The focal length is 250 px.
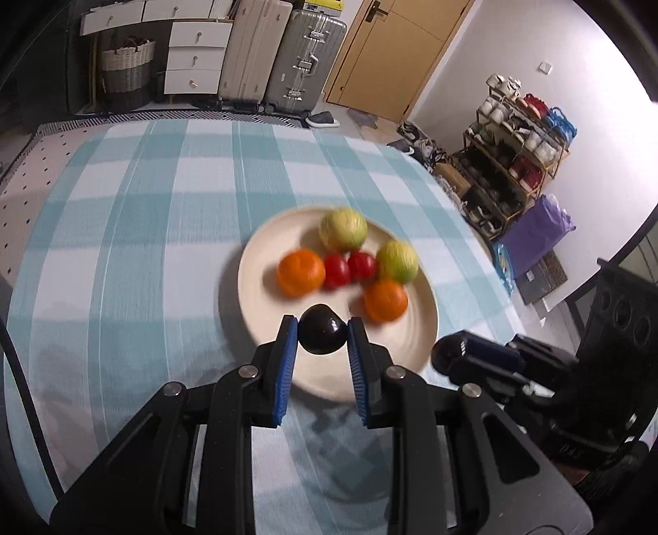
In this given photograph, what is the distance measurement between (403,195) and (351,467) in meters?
0.415

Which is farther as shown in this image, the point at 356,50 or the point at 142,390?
the point at 356,50

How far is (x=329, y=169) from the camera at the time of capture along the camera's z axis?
15.44 inches

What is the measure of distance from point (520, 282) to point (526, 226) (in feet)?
1.381

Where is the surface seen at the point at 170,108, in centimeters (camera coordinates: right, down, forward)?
(-114.9, -112.6, 139.8)

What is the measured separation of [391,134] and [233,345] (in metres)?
2.688

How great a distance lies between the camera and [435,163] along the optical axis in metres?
1.913

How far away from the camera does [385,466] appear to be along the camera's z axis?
15.8cm

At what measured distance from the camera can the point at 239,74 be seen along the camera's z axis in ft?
4.690

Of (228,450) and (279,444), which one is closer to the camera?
(228,450)

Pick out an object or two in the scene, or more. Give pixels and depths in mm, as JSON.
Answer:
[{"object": "cream plate", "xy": [263, 264], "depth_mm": 231}, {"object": "dark purple fruit", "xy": [322, 334], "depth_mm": 122}, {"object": "shoe rack", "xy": [514, 144], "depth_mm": 1241}]

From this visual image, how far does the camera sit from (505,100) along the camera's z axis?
3.838ft

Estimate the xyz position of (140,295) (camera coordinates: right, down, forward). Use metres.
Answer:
(-0.159, 0.032, 0.178)

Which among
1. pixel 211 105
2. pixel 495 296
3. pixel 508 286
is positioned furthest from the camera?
pixel 211 105

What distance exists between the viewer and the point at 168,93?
1.336m

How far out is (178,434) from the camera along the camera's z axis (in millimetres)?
50

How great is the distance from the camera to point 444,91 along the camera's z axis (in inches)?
85.59

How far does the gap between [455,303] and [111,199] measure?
1.517 feet
